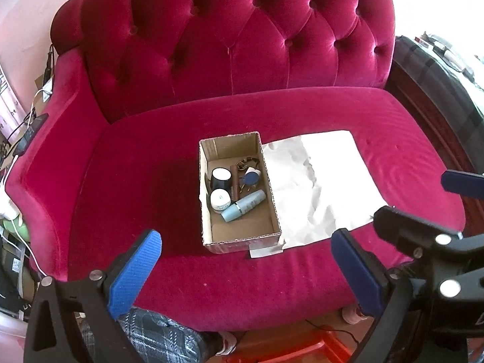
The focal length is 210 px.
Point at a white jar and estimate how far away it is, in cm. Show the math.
Pixel: (220, 199)
Edges: (215, 190), (224, 209)
Apparent span = √((224 - 215)² + (209 - 190)²) = 21 px
Physical span ≈ 3.8 cm
Distance = focal length × physical span / apparent span = 210 × 3.8 / 21 = 38.0 cm
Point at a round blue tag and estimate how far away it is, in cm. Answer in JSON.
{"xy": [251, 178], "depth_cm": 37.7}
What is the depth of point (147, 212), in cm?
37.6
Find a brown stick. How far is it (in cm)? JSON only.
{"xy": [235, 183], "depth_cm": 38.5}
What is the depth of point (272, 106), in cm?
54.2
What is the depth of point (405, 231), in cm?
7.1
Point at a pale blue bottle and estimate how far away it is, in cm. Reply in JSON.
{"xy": [243, 206], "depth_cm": 35.5}
